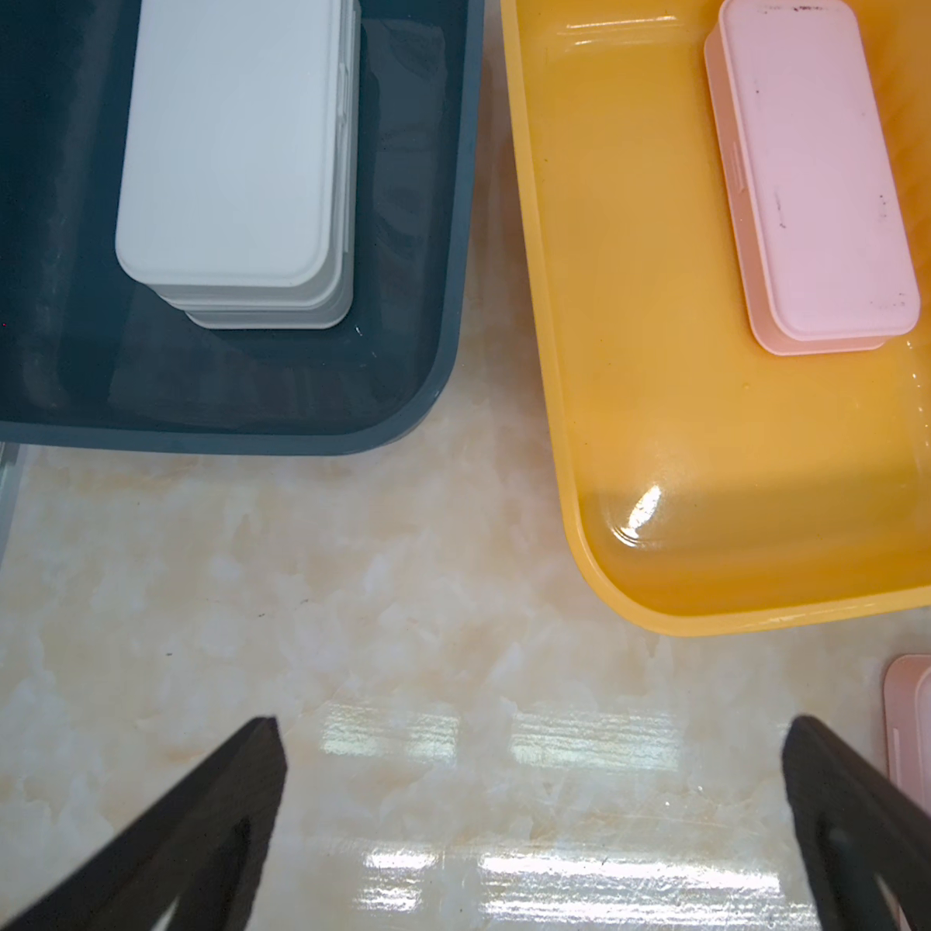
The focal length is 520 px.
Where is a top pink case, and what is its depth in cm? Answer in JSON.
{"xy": [815, 205], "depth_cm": 28.7}
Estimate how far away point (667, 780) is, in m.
0.269
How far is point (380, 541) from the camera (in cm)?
27.8
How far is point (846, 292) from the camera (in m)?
0.280
